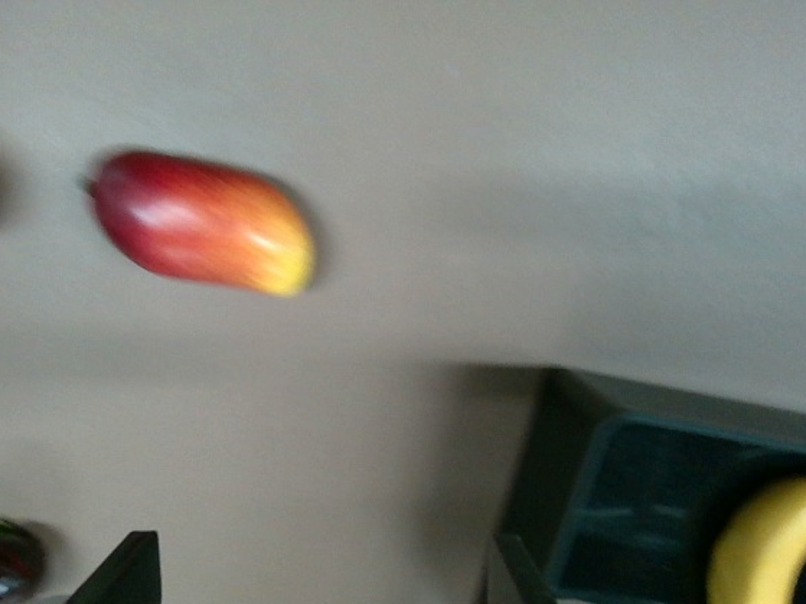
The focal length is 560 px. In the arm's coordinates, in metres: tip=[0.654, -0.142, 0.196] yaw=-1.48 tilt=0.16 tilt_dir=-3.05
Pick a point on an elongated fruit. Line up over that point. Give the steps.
Elongated fruit: at (202, 222)
Where the gripper would land: (342, 373)
Error right in the image ~ -0.065 m
Error up in the image ~ 0.097 m
Image right, in the arm's axes = (cos(yaw), sin(yaw)) = (cos(-1.48), sin(-1.48)) = (0.091, -0.996)
Image up, in the arm's axes = (-sin(yaw), cos(yaw)) = (0.996, 0.091)
Move = error right * image right + error up * image up = -0.065 * (0.091, -0.996) + 0.097 * (0.996, 0.091) = (0.091, 0.074) m
Goal = tip + move = (0.654, -0.142) + (0.091, 0.074) = (0.745, -0.068) m
Length of the move = sqrt(0.091**2 + 0.074**2) = 0.117 m
Already lined up (within 0.02 m)? 0.117 >= 0.02, so no
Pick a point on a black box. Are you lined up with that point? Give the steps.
Black box: at (643, 505)
Where the gripper would land: (342, 373)
Error right in the image ~ 0.206 m
Error up in the image ~ -0.101 m
Image right, in the arm's axes = (cos(yaw), sin(yaw)) = (cos(-1.48), sin(-1.48)) = (0.091, -0.996)
Image up, in the arm's axes = (-sin(yaw), cos(yaw)) = (0.996, 0.091)
Move = error right * image right + error up * image up = 0.206 * (0.091, -0.996) + (-0.101) * (0.996, 0.091) = (-0.082, -0.214) m
Goal = tip + move = (0.654, -0.142) + (-0.082, -0.214) = (0.572, -0.356) m
Length of the move = sqrt((-0.082)**2 + (-0.214)**2) = 0.229 m
Lined up (within 0.02 m)? 0.229 >= 0.02, so no
